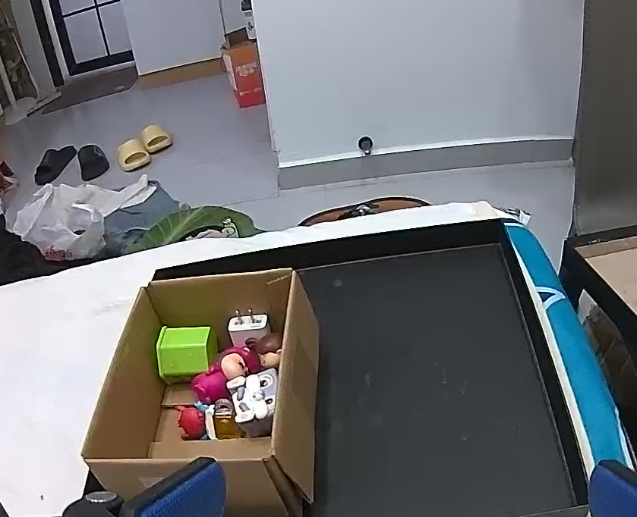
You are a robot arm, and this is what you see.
how far between the spot at (371,70) and the spot at (569,377)
A. 125.5 cm B. 60.9 cm
A
Tell me how much more distant the spot at (388,21) is than the spot at (569,377).
A. 50.7 cm B. 192.1 cm C. 98.7 cm D. 373.7 cm
C
Say the depth of the spot at (358,433).
A. 46.8 cm B. 95.0 cm
A
How far from the camera would you say the spot at (459,54) is?
A. 149.2 cm B. 252.4 cm C. 427.0 cm D. 722.4 cm
A
Need to know the nearer one: the spot at (371,70) or the spot at (346,496).
A. the spot at (346,496) B. the spot at (371,70)
A
Estimate how far from the lens the spot at (608,83) is.
A. 92.2 cm B. 65.3 cm
B
How far are the spot at (459,54) and the spot at (346,496) from each other?
A. 297.9 cm B. 137.1 cm C. 647.3 cm D. 1406.7 cm
B
